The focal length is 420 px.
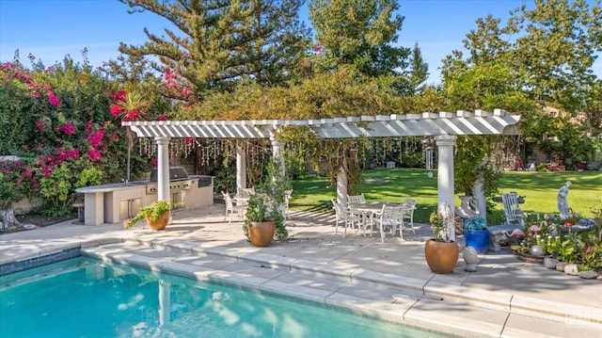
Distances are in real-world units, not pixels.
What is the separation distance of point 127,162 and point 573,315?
12261 millimetres

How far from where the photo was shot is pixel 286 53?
53.4 ft

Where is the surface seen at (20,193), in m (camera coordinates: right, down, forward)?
(-7.04, 0.61, 10.41)

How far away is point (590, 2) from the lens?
20.3m

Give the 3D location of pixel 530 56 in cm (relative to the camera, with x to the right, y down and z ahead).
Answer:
(1060, -518, 1923)

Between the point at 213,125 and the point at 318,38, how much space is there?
41.9 feet

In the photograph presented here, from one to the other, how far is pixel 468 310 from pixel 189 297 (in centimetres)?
381

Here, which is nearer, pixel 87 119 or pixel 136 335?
pixel 136 335

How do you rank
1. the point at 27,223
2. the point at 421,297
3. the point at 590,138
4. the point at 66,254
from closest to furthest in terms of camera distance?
the point at 421,297 < the point at 66,254 < the point at 27,223 < the point at 590,138

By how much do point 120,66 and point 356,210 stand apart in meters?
12.2

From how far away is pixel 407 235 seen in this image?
8.64 m

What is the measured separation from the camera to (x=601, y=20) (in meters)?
20.0

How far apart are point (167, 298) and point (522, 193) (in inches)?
523

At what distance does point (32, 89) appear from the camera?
37.5ft

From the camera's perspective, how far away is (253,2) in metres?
15.1

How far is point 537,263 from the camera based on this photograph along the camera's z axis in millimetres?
6461

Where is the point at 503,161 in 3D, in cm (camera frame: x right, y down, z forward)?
(453, -17, 929)

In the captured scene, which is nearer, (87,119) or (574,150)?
(87,119)

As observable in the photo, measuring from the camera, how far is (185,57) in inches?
614

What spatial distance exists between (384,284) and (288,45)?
1240 cm

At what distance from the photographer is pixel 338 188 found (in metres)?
10.4

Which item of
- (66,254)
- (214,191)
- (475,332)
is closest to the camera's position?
(475,332)
